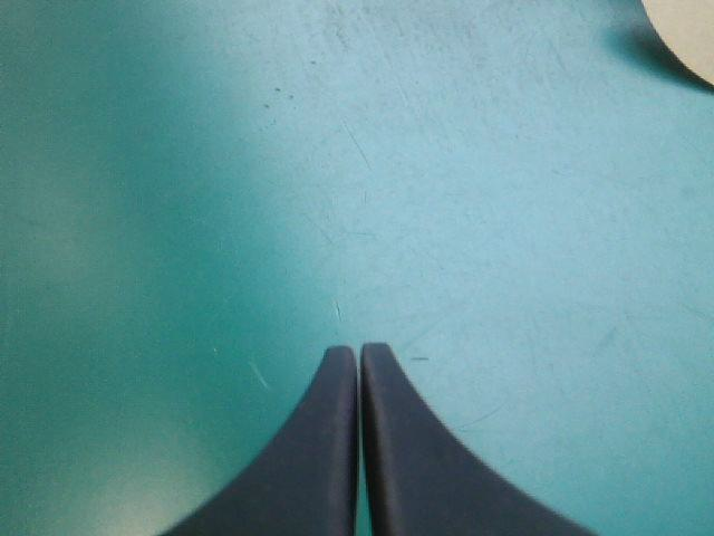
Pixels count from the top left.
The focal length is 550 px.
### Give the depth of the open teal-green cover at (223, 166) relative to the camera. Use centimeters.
Estimated at 31 centimeters.

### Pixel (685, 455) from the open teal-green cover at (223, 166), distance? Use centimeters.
Close to 27 centimeters.

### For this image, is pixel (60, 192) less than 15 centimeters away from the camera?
No

